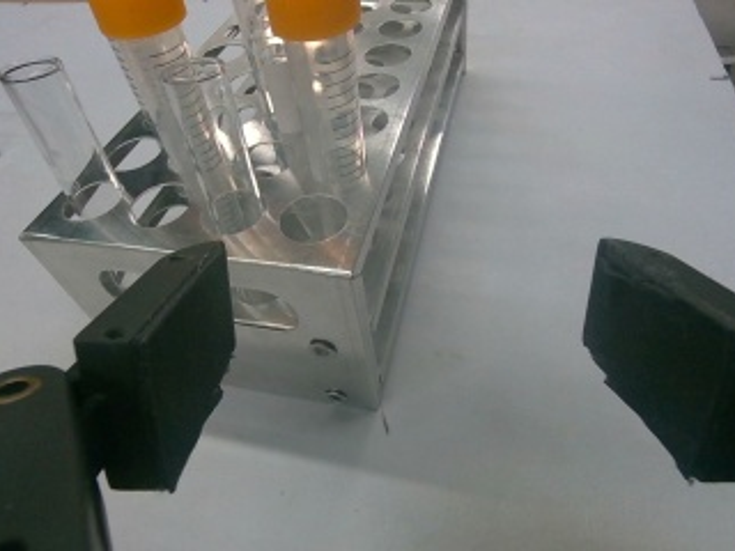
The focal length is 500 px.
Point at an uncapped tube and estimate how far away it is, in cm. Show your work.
Position in the image: (60, 132)
Endpoints: (38, 147), (87, 123)
Apparent span = √((87 − 38)² + (147 − 123)²) = 55 px
True span ≈ 1.5 cm
Depth = focal length × true span ÷ apparent span = 500 × 1.5 ÷ 55 = 13.6 cm
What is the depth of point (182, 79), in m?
0.129
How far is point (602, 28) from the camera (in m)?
0.353
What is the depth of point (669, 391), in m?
0.080
